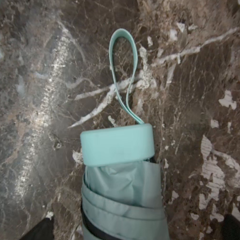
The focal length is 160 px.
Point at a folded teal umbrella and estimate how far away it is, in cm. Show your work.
Location: (123, 202)
Edges: (83, 160), (154, 152)
Apparent span = √((154 - 83)² + (160 - 152)²) = 71 px
Real span ≈ 5.1 cm
Depth = focal length × real span / apparent span = 160 × 5.1 / 71 = 11.5 cm
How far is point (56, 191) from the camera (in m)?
0.136
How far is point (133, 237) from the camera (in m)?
0.107
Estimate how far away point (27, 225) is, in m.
0.136
